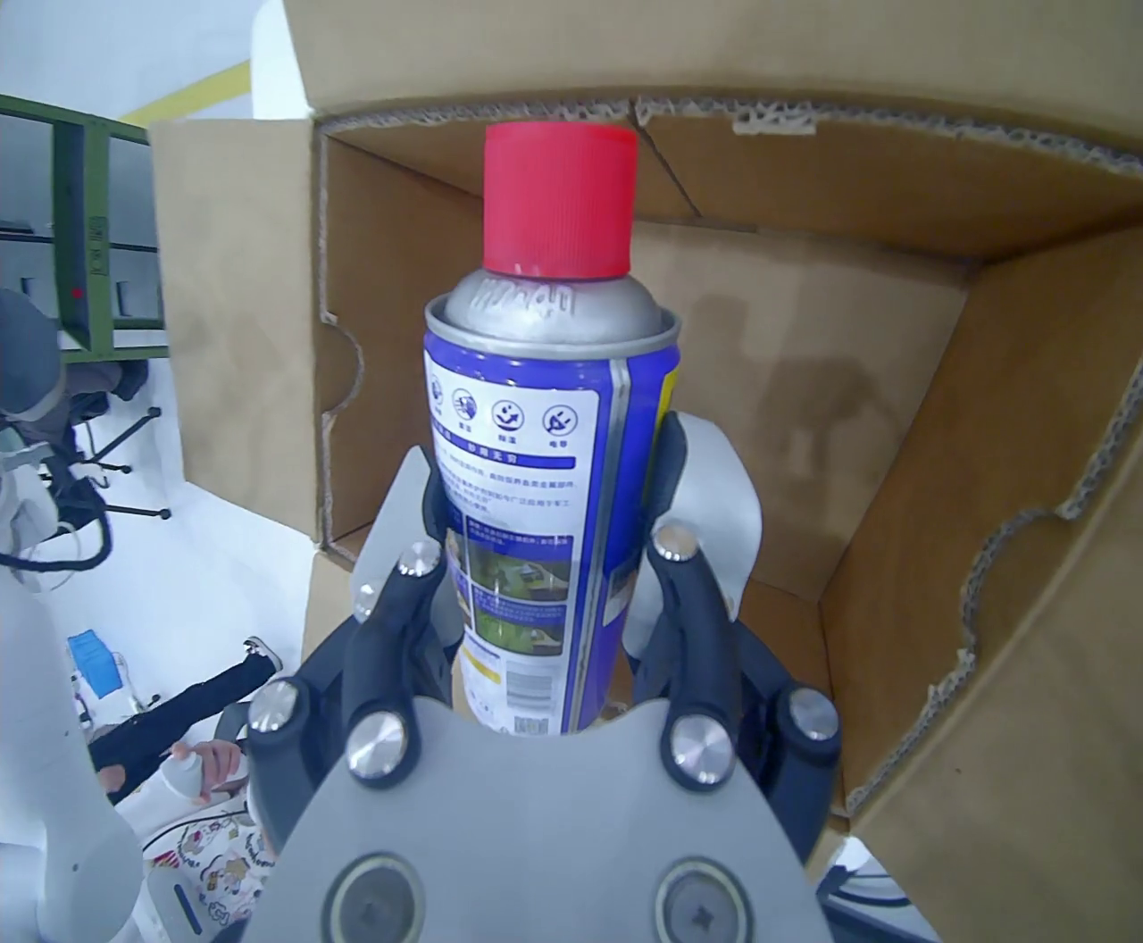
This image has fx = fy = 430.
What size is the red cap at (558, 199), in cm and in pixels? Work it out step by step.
Real span ~ 3.2 cm
Edge pixels: (484, 197), (633, 202)
Apparent span = sqrt((633 - 484)**2 + (202 - 197)**2) = 149 px
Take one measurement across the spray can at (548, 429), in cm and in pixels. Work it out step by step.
Real span ~ 5.3 cm
Edge pixels: (433, 429), (656, 429)
Apparent span = 656 - 433 = 223 px
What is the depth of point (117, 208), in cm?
132.1
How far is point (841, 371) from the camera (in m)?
0.241
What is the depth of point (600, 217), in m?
0.088
